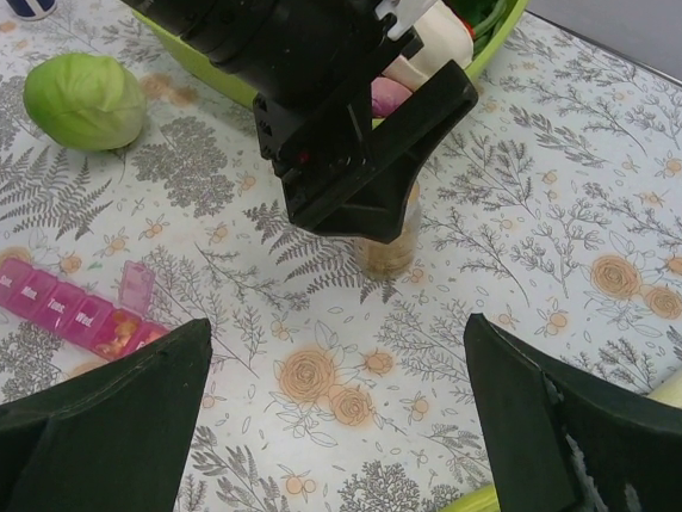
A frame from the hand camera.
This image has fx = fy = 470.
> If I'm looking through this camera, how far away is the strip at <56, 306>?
36.9 centimeters
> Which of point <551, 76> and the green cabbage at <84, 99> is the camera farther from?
Point <551, 76>
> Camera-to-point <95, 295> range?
37.4 centimeters
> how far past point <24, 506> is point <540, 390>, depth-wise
3.0 centimeters
